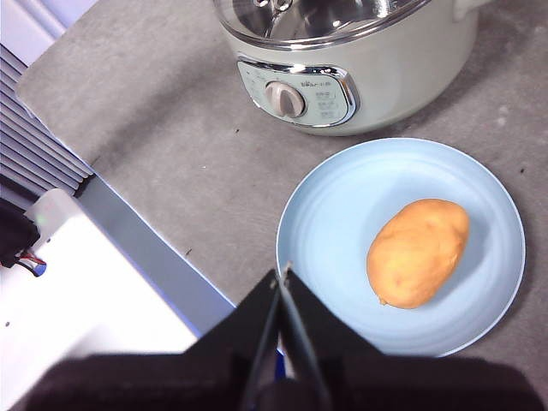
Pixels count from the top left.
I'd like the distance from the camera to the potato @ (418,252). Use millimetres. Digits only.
278
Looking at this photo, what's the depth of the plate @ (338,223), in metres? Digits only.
0.368
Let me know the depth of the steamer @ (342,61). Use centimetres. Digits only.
30.5
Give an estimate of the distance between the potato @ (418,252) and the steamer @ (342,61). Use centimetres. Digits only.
15.8
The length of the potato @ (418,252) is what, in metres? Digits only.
0.093
